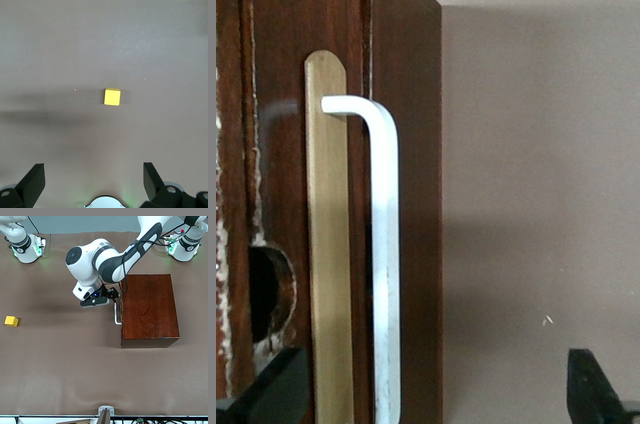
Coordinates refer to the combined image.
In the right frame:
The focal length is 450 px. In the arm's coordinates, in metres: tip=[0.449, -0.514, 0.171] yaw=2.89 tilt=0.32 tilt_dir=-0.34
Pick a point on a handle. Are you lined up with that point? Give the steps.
Handle: at (381, 280)
Where the gripper would land: (525, 272)
Gap right in the picture ≈ -0.034 m
Gap up in the picture ≈ 0.027 m
Picture right, in the arm's axes = (cos(yaw), sin(yaw)) = (cos(2.89), sin(2.89)) = (-0.969, 0.249)
Picture up, in the arm's axes = (-sin(yaw), cos(yaw)) = (-0.249, -0.969)
Move = gap right × picture right + gap up × picture up = -0.034 × (-0.969, 0.249) + 0.027 × (-0.249, -0.969) = (0.026, -0.035) m
New position = tip + move = (0.449, -0.514) + (0.026, -0.035) = (0.475, -0.549) m
Length of the move = √(0.026² + (-0.035)²) = 0.044 m
Lined up (within 0.02 m)? 0.044 ≥ 0.02, so no
